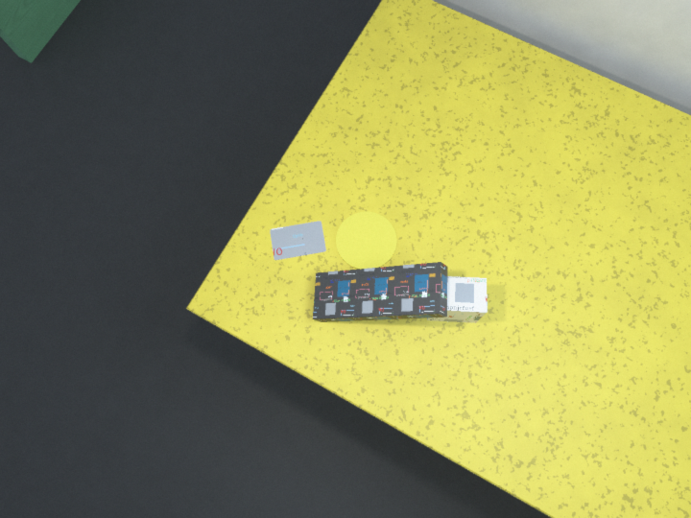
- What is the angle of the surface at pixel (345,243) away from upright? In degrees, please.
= 90
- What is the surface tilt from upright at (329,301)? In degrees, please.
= 62
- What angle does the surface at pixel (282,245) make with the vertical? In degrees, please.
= 90
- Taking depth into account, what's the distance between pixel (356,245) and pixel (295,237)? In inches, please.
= 4.0
